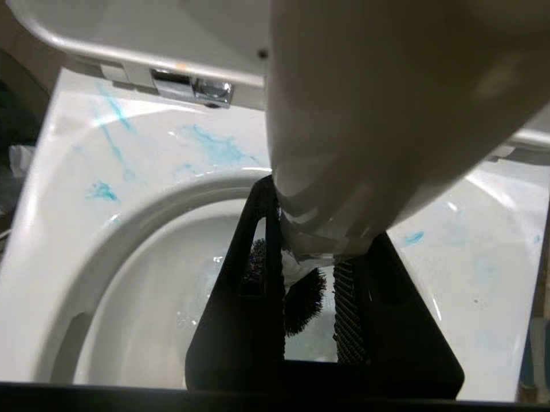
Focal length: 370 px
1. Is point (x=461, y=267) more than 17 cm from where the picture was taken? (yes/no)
yes
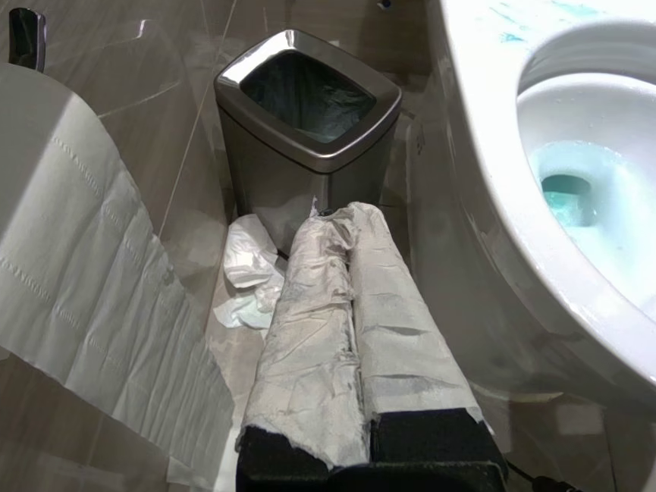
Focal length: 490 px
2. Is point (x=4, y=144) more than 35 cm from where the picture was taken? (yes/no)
no
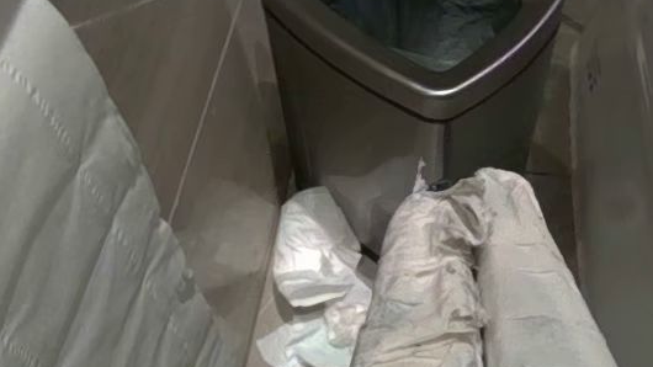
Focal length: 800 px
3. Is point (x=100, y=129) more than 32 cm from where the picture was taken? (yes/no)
no
